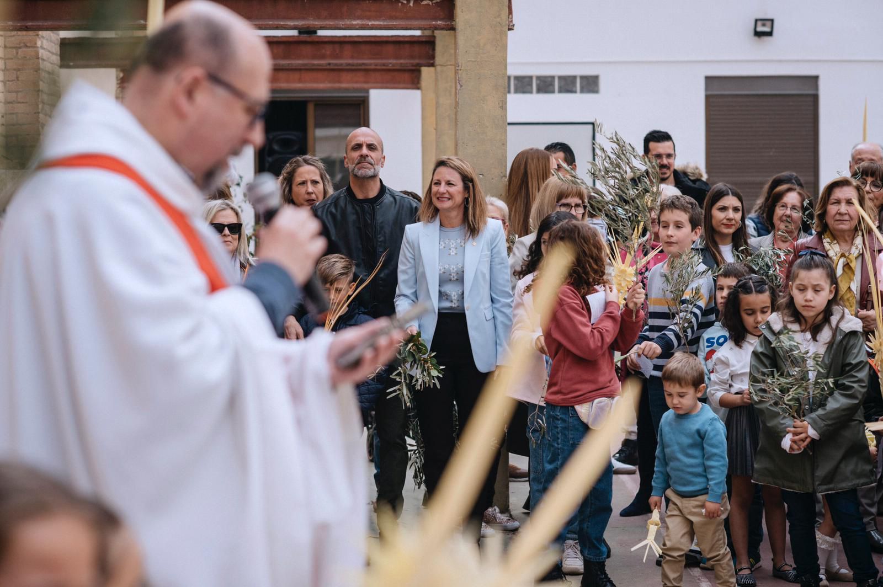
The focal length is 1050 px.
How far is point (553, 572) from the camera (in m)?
5.461
